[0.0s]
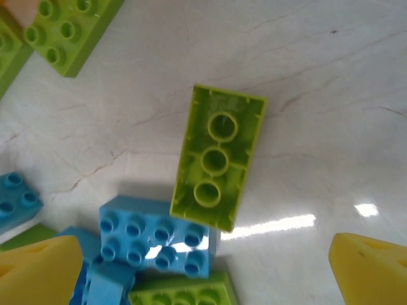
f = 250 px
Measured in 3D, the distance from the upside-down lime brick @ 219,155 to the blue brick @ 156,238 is 5 cm.
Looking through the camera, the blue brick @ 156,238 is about 13 cm away.
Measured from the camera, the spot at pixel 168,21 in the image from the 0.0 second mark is 13 cm away.
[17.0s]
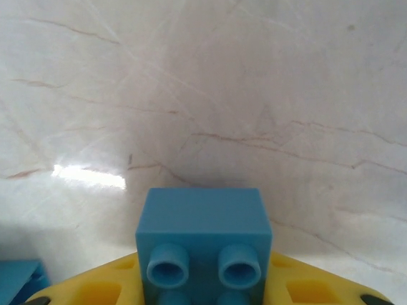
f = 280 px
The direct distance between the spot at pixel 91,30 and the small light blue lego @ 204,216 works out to 6 cm.
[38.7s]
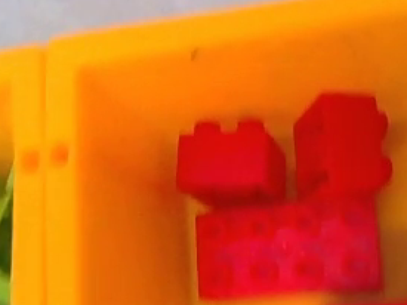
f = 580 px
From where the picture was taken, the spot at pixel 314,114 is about 19 cm away.
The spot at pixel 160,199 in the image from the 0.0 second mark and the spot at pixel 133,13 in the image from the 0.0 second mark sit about 10 cm from each other.
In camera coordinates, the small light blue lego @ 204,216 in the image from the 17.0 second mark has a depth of 7 cm.
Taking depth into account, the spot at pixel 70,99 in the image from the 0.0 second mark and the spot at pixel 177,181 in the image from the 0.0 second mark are 9 cm apart.
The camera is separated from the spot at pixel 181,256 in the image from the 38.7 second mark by 22 cm.
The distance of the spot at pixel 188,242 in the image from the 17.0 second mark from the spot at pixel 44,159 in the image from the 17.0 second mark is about 6 cm.
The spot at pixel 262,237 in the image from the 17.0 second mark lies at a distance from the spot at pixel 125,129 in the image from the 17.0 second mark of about 5 cm.
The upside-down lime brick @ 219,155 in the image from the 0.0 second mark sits 12 cm from the camera.
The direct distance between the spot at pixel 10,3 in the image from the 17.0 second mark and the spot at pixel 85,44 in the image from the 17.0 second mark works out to 2 cm.
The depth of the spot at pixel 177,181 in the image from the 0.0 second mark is 12 cm.
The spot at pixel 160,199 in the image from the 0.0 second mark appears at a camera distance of 15 cm.
